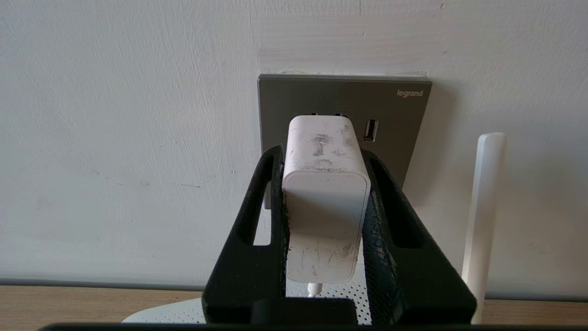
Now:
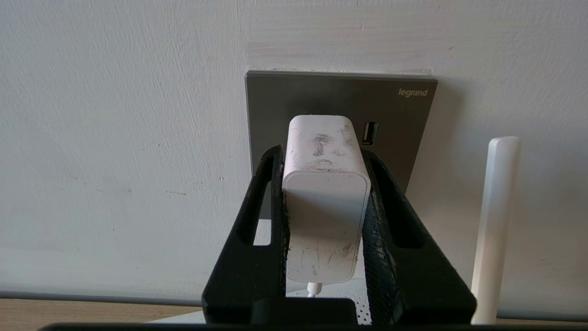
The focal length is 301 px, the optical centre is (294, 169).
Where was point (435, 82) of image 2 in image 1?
[430, 83]
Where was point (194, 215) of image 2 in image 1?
[208, 206]
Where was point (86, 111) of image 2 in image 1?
[109, 111]
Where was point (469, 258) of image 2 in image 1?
[460, 242]
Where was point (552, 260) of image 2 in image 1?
[538, 244]
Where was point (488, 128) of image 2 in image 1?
[479, 124]
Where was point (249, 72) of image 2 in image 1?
[261, 76]
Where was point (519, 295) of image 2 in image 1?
[508, 277]
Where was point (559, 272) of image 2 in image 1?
[544, 255]
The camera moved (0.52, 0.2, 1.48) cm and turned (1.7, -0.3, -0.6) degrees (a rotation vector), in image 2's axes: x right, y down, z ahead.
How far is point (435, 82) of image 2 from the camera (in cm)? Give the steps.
Same point in image 1: (430, 83)
Lens distortion: small
Without the rotation = (430, 83) rotated by (-1.7, 0.3, 0.6) degrees = (432, 94)
Shift in y = 94 - 82 = 12 px
Pixels from centre = 94 - 169 = -75 px
Depth = (focal length × move down - pixels from centre × move ahead) / shift = (301 × 0.2 - (-75) × 1.48) / 12 = (60.2 - (-111)) / 12 = 171.2 / 12 = 14.3 cm
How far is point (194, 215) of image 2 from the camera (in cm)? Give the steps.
Same point in image 1: (208, 206)
Lens distortion: small
Without the rotation = (208, 206) rotated by (-1.7, 0.3, 0.6) degrees = (209, 214)
Shift in x = 209 - 194 = 15 px
Pixels from centre = 209 - 294 = -85 px
Depth = (focal length × move right - pixels from centre × move ahead) / shift = (301 × 0.52 - (-85) × 1.48) / 15 = (156.52 - (-125.8)) / 15 = 282.32 / 15 = 18.8 cm
